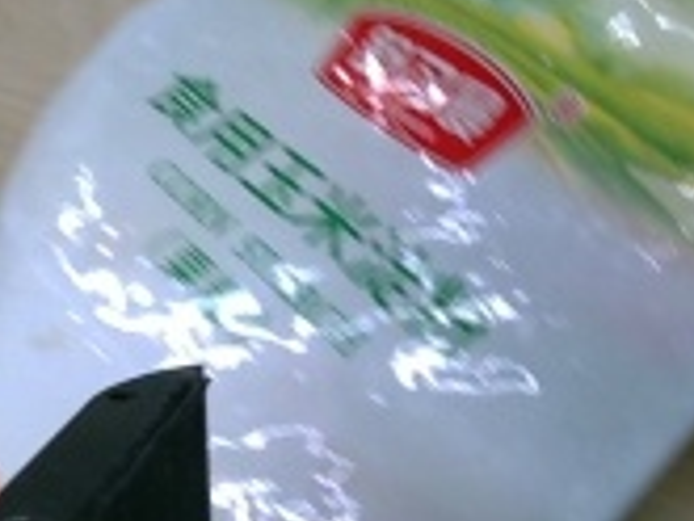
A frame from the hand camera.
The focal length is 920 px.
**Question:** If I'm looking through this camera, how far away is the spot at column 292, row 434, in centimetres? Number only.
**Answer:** 12.3

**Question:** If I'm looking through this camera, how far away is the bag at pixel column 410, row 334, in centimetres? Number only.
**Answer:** 12.8

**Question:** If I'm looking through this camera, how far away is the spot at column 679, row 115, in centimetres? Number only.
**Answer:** 13.2

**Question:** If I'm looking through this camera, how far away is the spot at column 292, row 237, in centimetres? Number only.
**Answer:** 14.1

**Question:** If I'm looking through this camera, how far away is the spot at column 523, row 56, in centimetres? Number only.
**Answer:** 14.5

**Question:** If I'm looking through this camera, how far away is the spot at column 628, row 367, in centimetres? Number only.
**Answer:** 12.0

